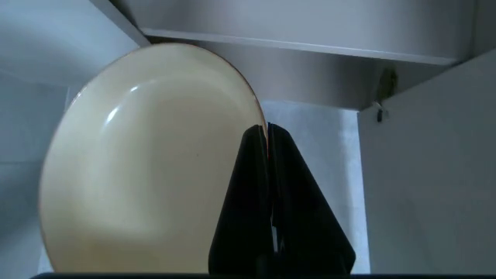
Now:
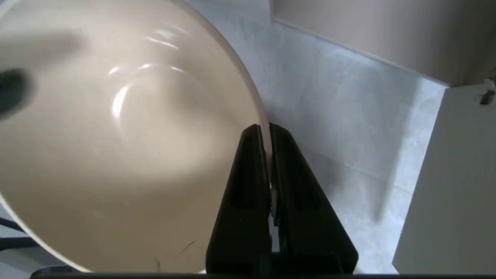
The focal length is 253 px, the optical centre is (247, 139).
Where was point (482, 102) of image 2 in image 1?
[378, 120]
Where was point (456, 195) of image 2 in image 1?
[387, 204]
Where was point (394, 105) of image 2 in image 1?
[329, 135]
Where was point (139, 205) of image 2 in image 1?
out of view
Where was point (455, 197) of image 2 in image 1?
[387, 206]
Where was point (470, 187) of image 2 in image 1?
[392, 194]
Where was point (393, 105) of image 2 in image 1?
[327, 135]
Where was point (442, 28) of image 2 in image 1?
[333, 69]
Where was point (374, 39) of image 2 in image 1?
[284, 89]
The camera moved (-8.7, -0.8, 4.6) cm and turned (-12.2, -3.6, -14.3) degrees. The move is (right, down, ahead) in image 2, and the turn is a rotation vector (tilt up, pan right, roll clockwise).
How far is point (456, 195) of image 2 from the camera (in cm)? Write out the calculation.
Same point in image 1: (387, 204)
Lens distortion: small
With the camera's turn undone = (387, 204) rotated by (12.2, 3.6, 14.3) degrees = (388, 184)
Shift in x = 388 − 456 = -68 px
Pixels from centre = 388 − 247 = 141 px
Depth = (focal length × move right − pixels from centre × move ahead) ÷ shift = (253 × (-8.7) − 141 × 4.6) ÷ (-68) = (-2201.1 − 648.6) ÷ (-68) = -2849.7 ÷ (-68) = 41.9 cm
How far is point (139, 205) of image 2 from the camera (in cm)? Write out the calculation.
Same point in image 1: out of view, so can't triangulate
Depth ≈ 16.2 cm
